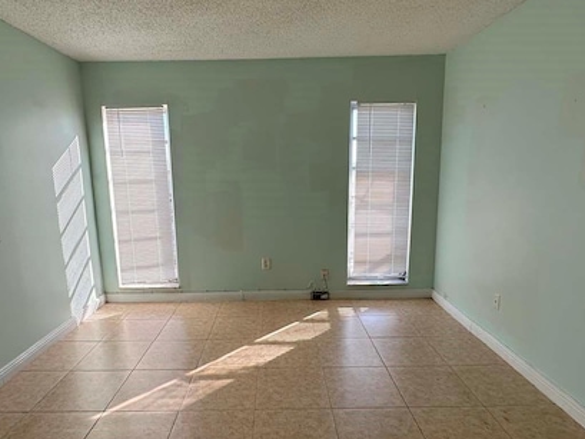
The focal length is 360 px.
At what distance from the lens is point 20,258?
8.15ft

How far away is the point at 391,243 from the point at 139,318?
2.68m

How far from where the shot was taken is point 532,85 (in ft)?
7.85

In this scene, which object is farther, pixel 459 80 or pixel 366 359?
pixel 459 80

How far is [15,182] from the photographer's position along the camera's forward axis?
247 centimetres

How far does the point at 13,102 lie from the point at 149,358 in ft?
6.83

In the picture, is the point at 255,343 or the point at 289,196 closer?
the point at 255,343

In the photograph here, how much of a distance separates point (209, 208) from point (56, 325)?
1.71 m

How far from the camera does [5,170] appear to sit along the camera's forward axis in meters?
2.38

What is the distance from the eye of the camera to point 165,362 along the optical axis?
2546mm

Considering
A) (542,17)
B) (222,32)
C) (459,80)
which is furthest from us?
(459,80)

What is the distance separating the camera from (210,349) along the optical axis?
2738 mm

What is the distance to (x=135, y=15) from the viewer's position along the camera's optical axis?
245 centimetres

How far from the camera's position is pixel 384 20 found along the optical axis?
2724mm

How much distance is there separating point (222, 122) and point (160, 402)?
8.42ft

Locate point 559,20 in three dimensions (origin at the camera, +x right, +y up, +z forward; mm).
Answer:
(1485, 1100, 2177)

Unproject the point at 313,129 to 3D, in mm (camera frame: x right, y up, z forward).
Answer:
(197, 880, 3674)

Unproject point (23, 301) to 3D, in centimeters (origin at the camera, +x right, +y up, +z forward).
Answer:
(-196, -60, 249)

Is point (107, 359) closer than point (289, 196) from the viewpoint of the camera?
Yes

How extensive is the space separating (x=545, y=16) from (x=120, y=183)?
3627mm

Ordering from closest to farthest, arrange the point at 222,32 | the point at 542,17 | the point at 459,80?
1. the point at 542,17
2. the point at 222,32
3. the point at 459,80

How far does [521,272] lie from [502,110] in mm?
1153

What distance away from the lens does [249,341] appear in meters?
2.90
